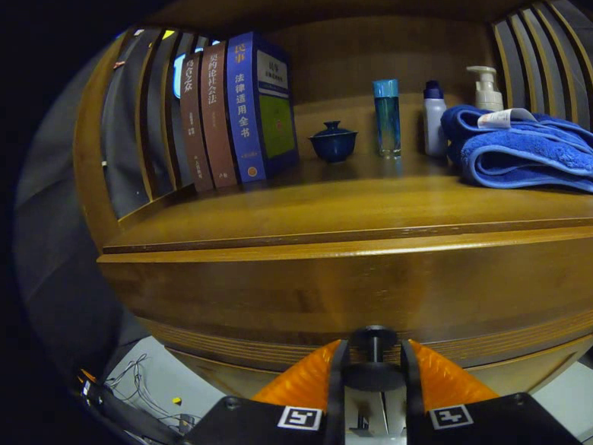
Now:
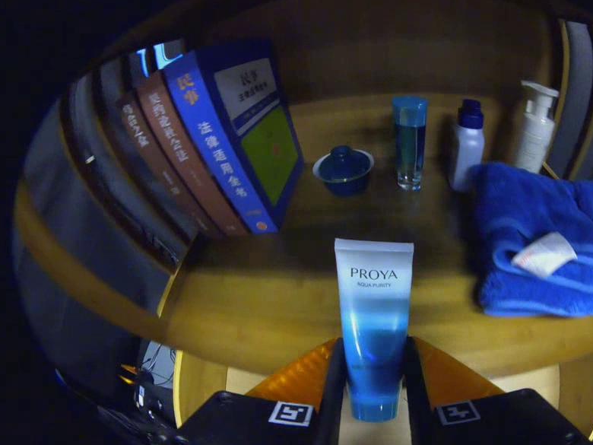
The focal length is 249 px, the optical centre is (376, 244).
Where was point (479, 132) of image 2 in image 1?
[441, 101]
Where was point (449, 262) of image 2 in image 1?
[432, 172]
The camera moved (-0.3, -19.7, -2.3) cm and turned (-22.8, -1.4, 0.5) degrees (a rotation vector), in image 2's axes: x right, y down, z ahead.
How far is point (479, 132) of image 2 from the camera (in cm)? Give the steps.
In image 1: (441, 101)
Lens distortion: too large to triangulate
Estimated depth: about 19.9 cm
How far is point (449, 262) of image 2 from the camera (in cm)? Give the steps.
In image 1: (432, 172)
Lens distortion: too large to triangulate
Estimated depth: about 21.8 cm
